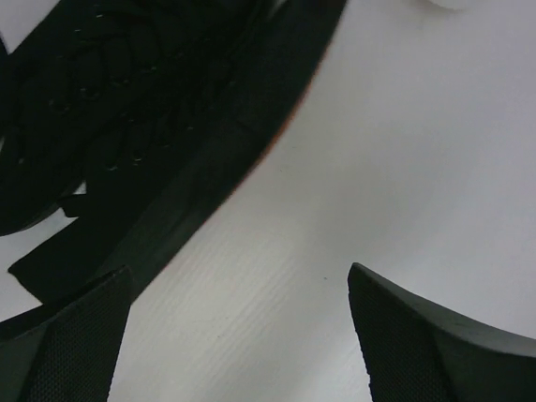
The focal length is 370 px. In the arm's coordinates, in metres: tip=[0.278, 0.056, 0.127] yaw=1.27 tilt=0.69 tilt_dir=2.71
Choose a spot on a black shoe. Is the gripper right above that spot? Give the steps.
Black shoe: pixel (101, 63)
Going straight down, the gripper lands at: (222, 220)
Gap right in the picture ≈ -0.061 m
Gap up in the picture ≈ 0.091 m
Picture right, in the arm's axes = (cos(yaw), sin(yaw)) = (cos(1.27), sin(1.27)) = (0.296, 0.955)
Picture up, in the arm's axes = (-sin(yaw), cos(yaw)) = (-0.955, 0.296)
Move = gap right × picture right + gap up × picture up = -0.061 × (0.296, 0.955) + 0.091 × (-0.955, 0.296) = (-0.105, -0.031) m
Goal = tip + move = (0.278, 0.056) + (-0.105, -0.031) = (0.173, 0.025) m
Distance to move = √((-0.105)² + (-0.031)²) = 0.109 m
Lined up (within 0.02 m)? 0.109 ≥ 0.02, so no
